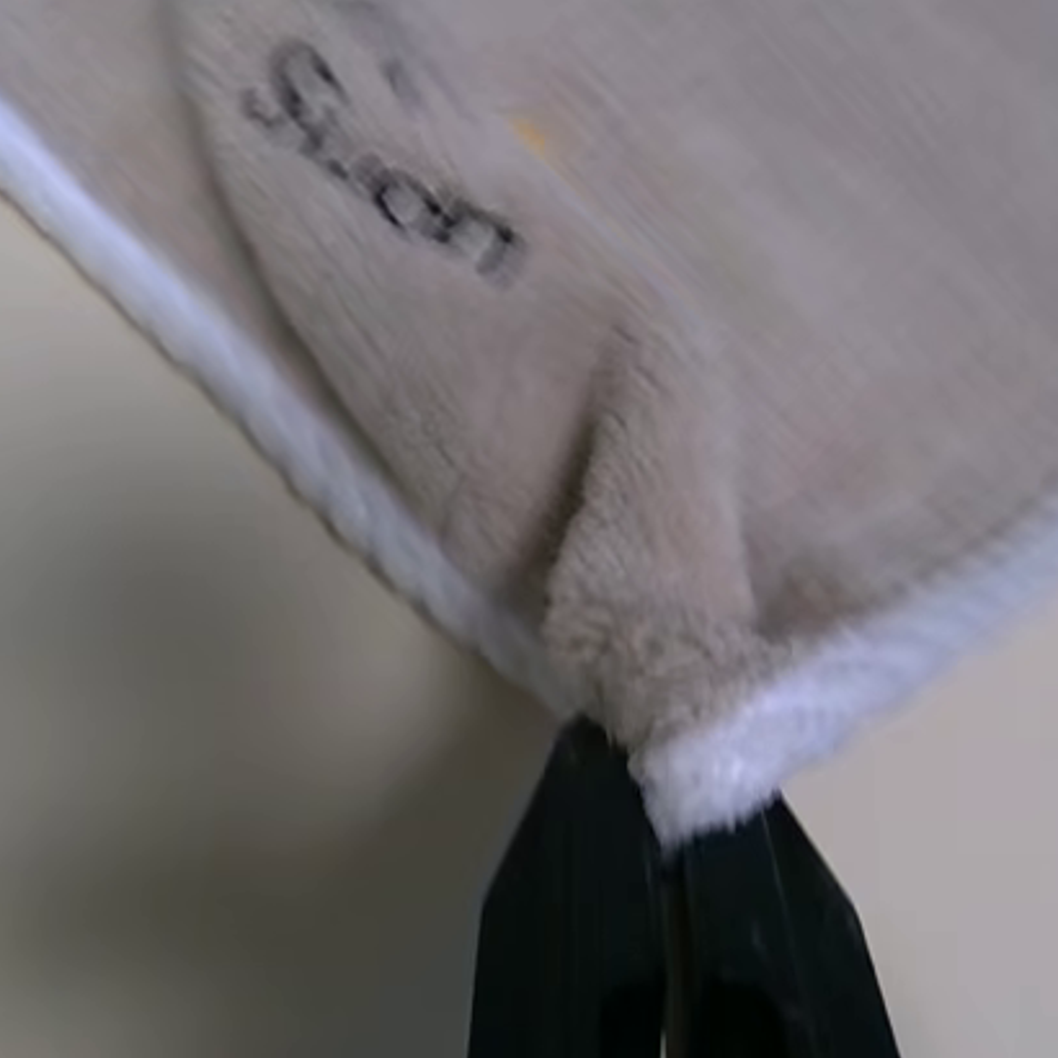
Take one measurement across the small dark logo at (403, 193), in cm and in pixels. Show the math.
Actual size ≈ 4.3 cm
Edges: (269, 73), (504, 283)
Size in the image = √((504 − 269)² + (283 − 73)²) = 315 px
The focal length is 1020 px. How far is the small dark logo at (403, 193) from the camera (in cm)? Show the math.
Distance from the camera = focal length × actual size ÷ size in the image = 1020 × 4.3 ÷ 315 = 13.9 cm
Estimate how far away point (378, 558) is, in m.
0.148
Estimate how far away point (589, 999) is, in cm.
7.3
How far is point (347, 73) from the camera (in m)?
0.136
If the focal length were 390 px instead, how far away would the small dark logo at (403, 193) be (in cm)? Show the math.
Distance from the camera = focal length × actual size ÷ size in the image = 390 × 4.3 ÷ 315 = 5.3 cm
